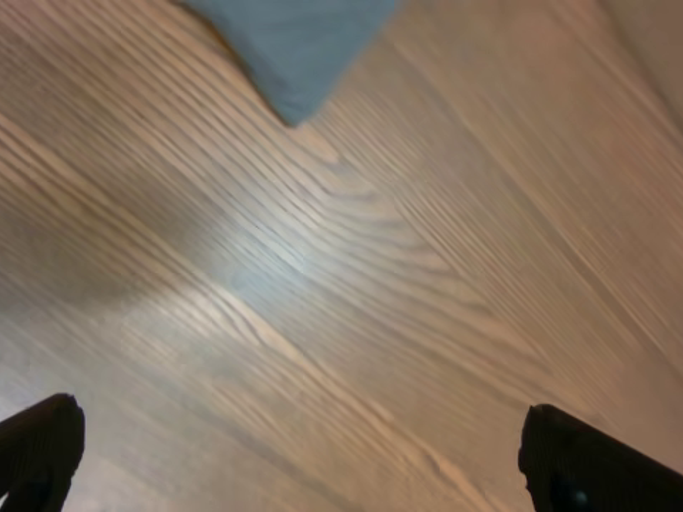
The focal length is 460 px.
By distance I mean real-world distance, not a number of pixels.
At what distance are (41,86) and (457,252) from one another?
0.307 m

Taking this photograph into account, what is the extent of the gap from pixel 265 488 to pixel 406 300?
0.575 ft

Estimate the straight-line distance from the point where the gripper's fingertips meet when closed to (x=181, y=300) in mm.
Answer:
224

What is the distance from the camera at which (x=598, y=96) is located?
0.414 m

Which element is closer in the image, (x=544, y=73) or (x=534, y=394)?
(x=544, y=73)

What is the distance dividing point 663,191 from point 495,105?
0.688 feet

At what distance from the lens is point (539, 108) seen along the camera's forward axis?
39.2 cm

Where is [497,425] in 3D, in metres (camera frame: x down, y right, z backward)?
(0.149, 0.135, -0.414)

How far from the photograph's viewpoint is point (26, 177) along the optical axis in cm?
25.3

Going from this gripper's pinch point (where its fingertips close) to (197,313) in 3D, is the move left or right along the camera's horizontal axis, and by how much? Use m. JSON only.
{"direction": "left", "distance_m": 0.088}

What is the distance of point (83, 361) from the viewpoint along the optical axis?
27.7 centimetres

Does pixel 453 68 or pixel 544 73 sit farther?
pixel 544 73

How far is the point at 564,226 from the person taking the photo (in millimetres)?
417

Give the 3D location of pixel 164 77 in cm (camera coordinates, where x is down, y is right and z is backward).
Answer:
(-11.1, -11.0, -27.7)

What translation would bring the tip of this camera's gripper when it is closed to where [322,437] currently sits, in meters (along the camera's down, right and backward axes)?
(0.103, -0.007, -0.254)

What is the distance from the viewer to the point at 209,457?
316 mm

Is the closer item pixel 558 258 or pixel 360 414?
pixel 360 414

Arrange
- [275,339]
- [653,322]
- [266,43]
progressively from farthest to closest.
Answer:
[653,322]
[275,339]
[266,43]

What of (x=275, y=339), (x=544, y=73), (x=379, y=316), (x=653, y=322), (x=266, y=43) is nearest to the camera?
(x=266, y=43)

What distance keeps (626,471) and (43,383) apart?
0.304 m

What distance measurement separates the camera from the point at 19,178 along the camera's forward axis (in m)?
0.252

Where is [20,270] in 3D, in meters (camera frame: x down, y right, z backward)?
(0.009, -0.190, -0.257)

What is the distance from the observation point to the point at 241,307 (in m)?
0.313

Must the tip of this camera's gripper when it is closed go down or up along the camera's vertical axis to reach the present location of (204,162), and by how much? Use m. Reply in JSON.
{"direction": "up", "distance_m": 0.094}

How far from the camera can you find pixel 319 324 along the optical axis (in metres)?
0.337

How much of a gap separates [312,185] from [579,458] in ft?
0.866

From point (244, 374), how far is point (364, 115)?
0.663 ft
